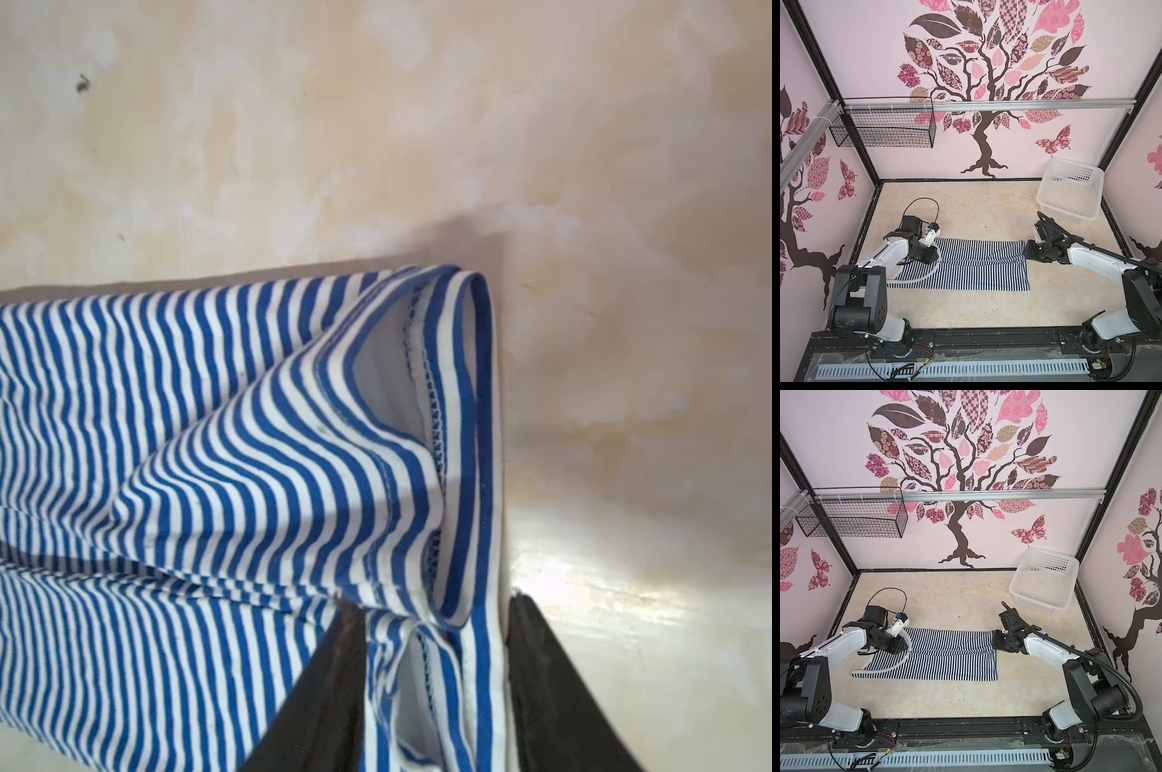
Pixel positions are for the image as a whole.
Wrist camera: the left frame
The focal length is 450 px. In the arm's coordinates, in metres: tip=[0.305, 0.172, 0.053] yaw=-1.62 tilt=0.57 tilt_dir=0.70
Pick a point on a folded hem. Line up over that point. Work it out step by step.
Folded hem: at (463, 431)
Where the gripper would land: (482, 553)
Gap right in the picture ≈ -0.005 m
Gap up in the picture ≈ 0.033 m
Picture right, in the arm's axes = (cos(yaw), sin(yaw)) = (cos(-1.62), sin(-1.62)) = (-0.049, -0.999)
Picture up, in the arm's axes = (-sin(yaw), cos(yaw)) = (0.999, -0.049)
Move = gap right × picture right + gap up × picture up = -0.005 × (-0.049, -0.999) + 0.033 × (0.999, -0.049) = (0.033, 0.003) m
New position = tip + move = (0.305, 0.172) + (0.033, 0.003) = (0.338, 0.175) m
Distance to move = √(0.033² + 0.003²) = 0.033 m
Lined up before the move (within 0.02 m)? 0.033 ≥ 0.02, so no
